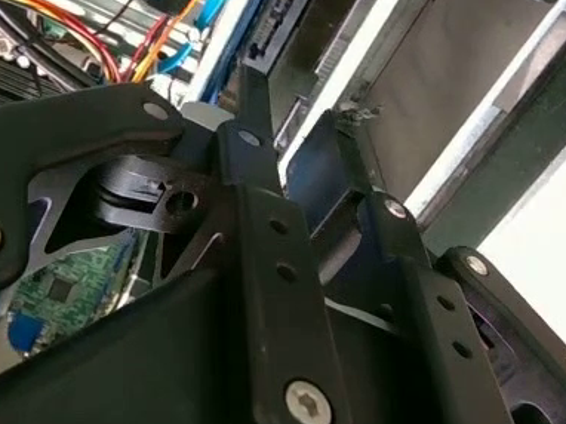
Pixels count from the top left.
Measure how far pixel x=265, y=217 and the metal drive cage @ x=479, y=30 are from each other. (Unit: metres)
0.179 m
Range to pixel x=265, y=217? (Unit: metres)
0.093 m
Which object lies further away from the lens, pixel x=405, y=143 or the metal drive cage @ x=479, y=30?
pixel x=405, y=143
